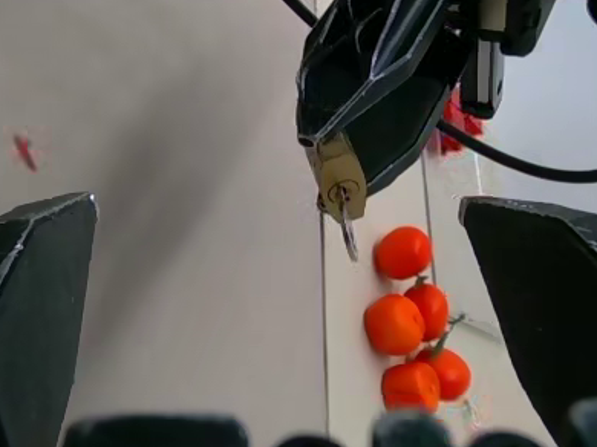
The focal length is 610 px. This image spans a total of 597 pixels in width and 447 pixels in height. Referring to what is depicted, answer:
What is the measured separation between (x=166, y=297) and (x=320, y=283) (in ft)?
0.463

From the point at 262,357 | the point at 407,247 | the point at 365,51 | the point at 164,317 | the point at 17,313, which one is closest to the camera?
the point at 17,313

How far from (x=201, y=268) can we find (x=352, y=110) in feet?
0.586

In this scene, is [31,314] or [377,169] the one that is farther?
[377,169]

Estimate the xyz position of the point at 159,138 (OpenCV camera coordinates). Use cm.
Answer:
(-6.6, -4.1, 28.5)

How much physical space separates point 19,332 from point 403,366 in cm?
36.4

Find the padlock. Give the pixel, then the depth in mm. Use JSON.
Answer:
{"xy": [339, 176], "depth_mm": 131}

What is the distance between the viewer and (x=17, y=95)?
0.222m

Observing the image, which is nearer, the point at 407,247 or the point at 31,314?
the point at 31,314

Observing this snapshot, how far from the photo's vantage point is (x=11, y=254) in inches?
2.67

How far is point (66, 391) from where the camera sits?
0.083 meters

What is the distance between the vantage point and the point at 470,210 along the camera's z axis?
4.22 inches

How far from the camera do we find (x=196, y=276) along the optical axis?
11.19 inches

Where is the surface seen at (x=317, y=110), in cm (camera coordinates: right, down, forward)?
(0.4, -2.3, 12.5)

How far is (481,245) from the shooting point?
0.104m

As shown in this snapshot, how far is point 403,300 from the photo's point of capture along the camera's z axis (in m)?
0.406

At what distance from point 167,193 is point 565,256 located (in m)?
0.223

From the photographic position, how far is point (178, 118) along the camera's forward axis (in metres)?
0.299
